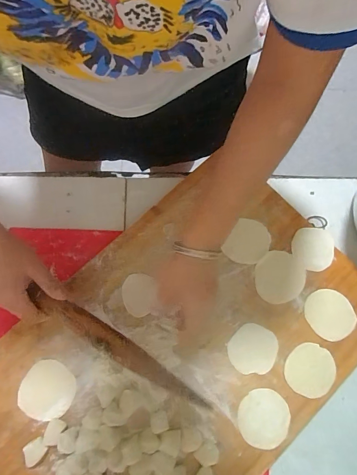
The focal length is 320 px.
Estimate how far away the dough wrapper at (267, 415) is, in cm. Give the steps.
Opposite edges: (263, 388), (263, 450)
Physical span ≈ 8.3 cm
Apparent span = 450 - 388 = 62 px
Depth = focal length × physical span / apparent span = 320 × 8.3 / 62 = 42.8 cm
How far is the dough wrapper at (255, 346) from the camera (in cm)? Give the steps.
Opposite edges: (252, 323), (252, 374)
Physical span ≈ 7.1 cm
Apparent span = 374 - 323 = 51 px
Depth = focal length × physical span / apparent span = 320 × 7.1 / 51 = 44.5 cm
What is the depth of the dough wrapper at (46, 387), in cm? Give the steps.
Opposite edges: (46, 359), (46, 421)
Physical span ≈ 8.4 cm
Apparent span = 421 - 359 = 62 px
Depth = focal length × physical span / apparent span = 320 × 8.4 / 62 = 43.4 cm
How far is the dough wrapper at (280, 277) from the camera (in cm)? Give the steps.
Opposite edges: (279, 250), (279, 304)
Physical span ≈ 8.0 cm
Apparent span = 304 - 250 = 54 px
Depth = focal length × physical span / apparent span = 320 × 8.0 / 54 = 47.4 cm
